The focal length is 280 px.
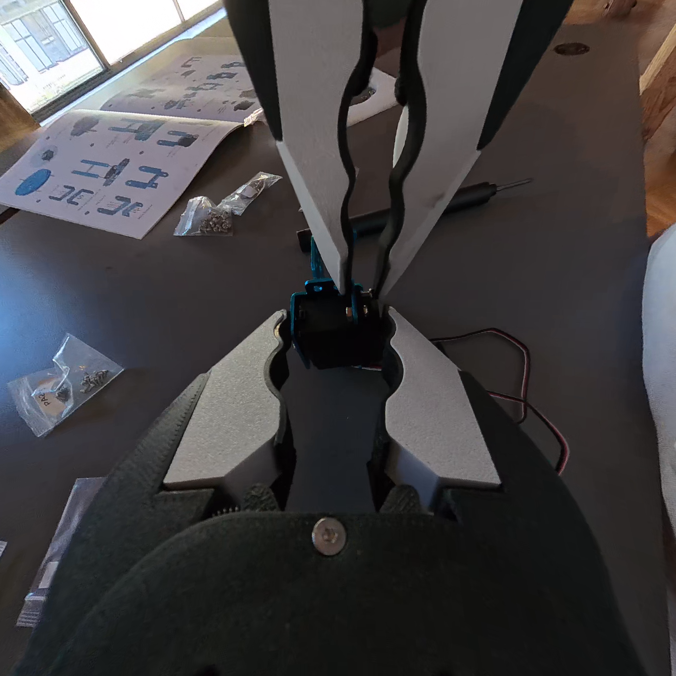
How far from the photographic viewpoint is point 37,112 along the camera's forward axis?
96.04 inches

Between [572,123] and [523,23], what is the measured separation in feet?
0.938

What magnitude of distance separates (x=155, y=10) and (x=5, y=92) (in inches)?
85.37

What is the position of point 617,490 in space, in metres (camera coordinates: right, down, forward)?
(0.127, 0.069, 0.129)

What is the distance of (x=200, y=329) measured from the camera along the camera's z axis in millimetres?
206

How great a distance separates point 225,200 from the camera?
0.896 feet

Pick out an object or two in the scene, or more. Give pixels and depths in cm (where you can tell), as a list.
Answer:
- black servo [336, 340]: 14.0 cm
- dark screwdriver [471, 194]: 22.0 cm
- blue metal bracket [317, 256]
- open instruction booklet [110, 164]: 33.3 cm

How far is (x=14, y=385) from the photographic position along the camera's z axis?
184 millimetres

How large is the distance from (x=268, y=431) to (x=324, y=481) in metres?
0.089

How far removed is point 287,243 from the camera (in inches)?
9.39

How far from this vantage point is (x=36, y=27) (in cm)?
232.2

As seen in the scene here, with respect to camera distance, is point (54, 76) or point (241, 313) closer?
point (241, 313)

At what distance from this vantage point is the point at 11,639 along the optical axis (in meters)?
0.131

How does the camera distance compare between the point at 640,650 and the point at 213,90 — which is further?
the point at 213,90

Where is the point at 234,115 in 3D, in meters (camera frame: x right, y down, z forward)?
(-0.132, -0.283, 0.360)

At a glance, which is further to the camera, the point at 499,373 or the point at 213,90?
the point at 213,90

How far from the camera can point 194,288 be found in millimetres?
227

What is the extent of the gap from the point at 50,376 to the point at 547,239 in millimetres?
355
